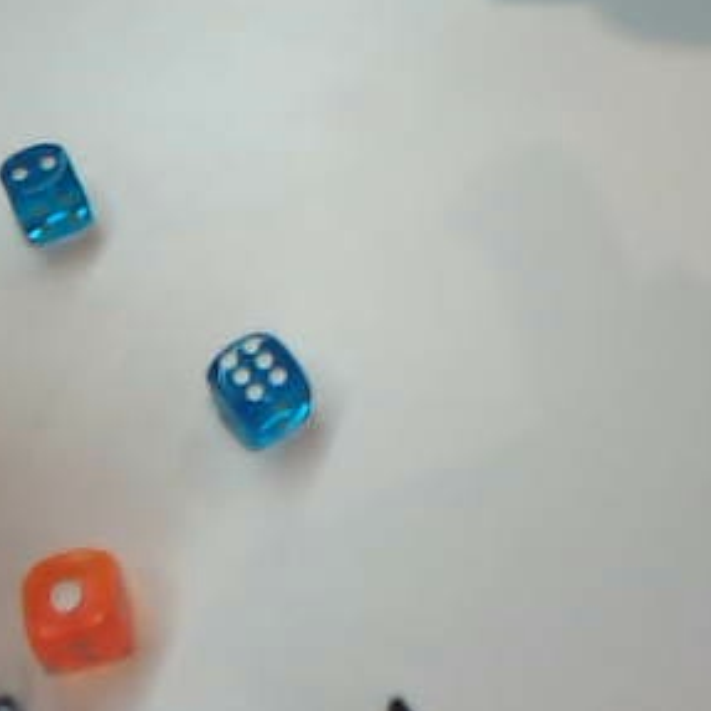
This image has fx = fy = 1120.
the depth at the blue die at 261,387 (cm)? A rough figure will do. approximately 16cm
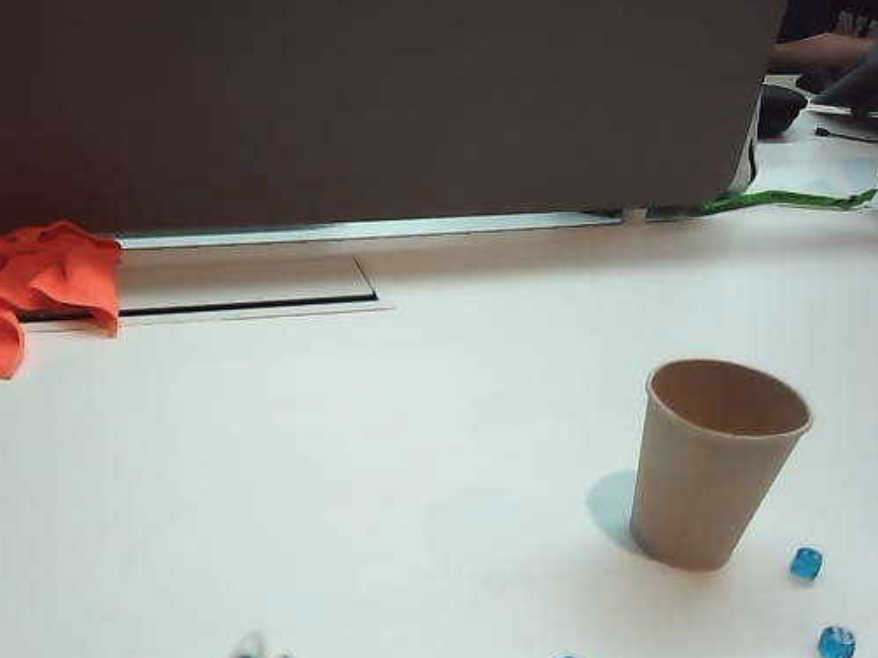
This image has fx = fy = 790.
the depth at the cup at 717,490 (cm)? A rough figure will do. approximately 38cm
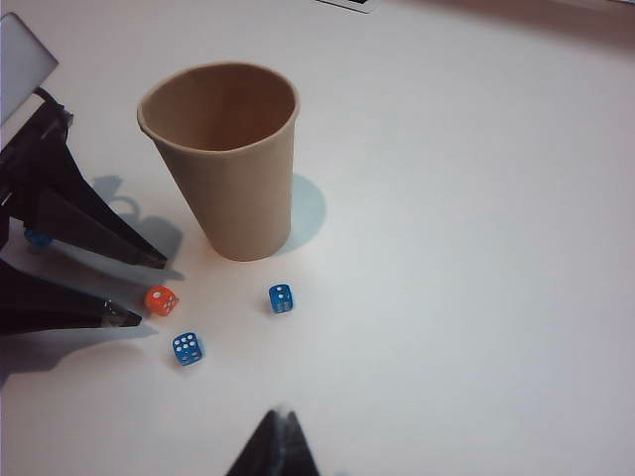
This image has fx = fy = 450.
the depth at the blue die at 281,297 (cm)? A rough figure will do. approximately 24cm
